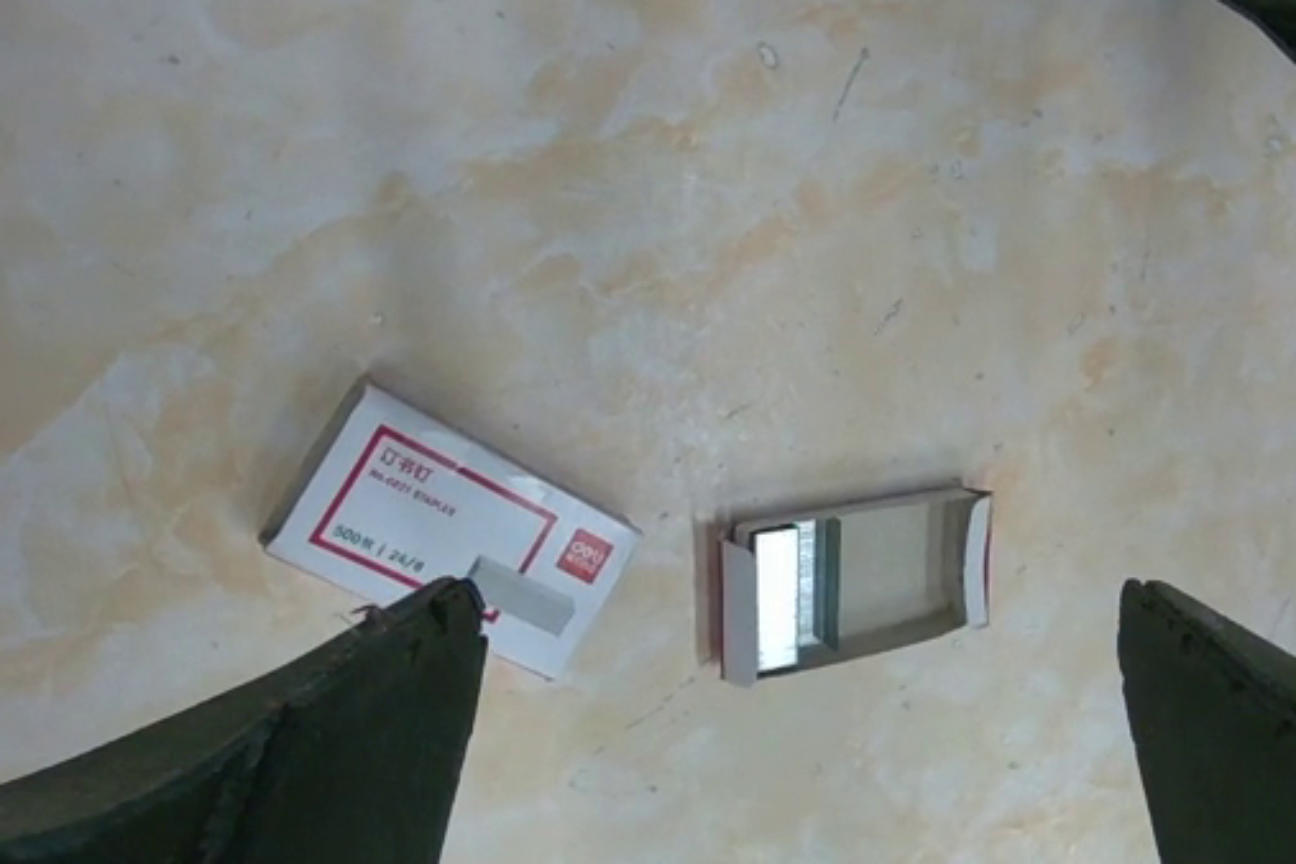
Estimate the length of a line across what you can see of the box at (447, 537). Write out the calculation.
Physical span: about 6.9 cm
Edges: (309, 462), (593, 618)
Span in the image = sqrt((593 - 309)^2 + (618 - 462)^2) = 324 px
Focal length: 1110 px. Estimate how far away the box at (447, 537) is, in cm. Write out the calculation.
Depth = focal length * physical span / span in the image = 1110 * 6.9 / 324 = 23.6 cm
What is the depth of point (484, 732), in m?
0.25
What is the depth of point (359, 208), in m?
0.21
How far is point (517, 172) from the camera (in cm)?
22.7
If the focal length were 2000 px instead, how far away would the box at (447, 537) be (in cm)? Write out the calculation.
Depth = focal length * physical span / span in the image = 2000 * 6.9 / 324 = 42.6 cm
